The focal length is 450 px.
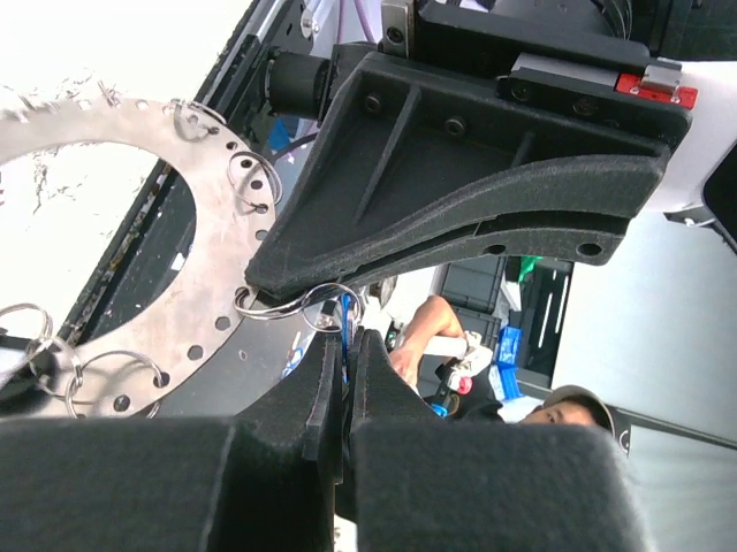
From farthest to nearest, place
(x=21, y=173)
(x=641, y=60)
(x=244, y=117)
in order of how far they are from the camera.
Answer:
1. (x=244, y=117)
2. (x=21, y=173)
3. (x=641, y=60)

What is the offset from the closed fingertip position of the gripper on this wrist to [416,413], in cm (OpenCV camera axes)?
(1.4, 0.4, -7.0)

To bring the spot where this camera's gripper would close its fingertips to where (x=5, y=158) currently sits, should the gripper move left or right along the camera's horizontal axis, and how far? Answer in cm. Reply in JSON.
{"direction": "left", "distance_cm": 18.9}

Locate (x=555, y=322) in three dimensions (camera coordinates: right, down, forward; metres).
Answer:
(1.177, 0.263, 2.889)

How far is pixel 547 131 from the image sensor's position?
132 mm

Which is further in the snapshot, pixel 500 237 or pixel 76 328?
pixel 76 328

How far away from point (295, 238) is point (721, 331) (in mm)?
3318

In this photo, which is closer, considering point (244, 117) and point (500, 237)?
point (500, 237)

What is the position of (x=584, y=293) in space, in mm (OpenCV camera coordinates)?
(1351, 78, 2863)

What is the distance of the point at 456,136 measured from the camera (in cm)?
14.7

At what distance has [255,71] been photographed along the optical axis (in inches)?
17.17

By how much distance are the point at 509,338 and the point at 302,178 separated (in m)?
2.406

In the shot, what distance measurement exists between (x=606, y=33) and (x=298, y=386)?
0.158 meters

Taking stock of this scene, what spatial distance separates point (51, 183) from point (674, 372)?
3162 millimetres

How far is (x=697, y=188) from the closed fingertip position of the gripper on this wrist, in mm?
128

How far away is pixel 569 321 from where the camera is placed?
9.299 feet

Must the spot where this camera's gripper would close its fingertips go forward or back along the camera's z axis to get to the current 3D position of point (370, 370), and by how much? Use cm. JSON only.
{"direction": "back", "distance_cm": 4.7}

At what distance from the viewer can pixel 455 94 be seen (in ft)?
0.449

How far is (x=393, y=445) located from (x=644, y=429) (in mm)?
3132

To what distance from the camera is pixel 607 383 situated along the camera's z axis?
2.696 m

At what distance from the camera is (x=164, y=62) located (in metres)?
0.333

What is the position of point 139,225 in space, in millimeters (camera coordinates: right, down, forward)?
(-184, -44, 356)

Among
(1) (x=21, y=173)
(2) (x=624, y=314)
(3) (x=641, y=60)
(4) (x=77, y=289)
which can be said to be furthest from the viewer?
(2) (x=624, y=314)

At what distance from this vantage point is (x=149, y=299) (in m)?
0.389

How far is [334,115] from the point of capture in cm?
14.7

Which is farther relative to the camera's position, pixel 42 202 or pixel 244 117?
pixel 244 117

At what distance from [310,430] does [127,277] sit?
34.4cm
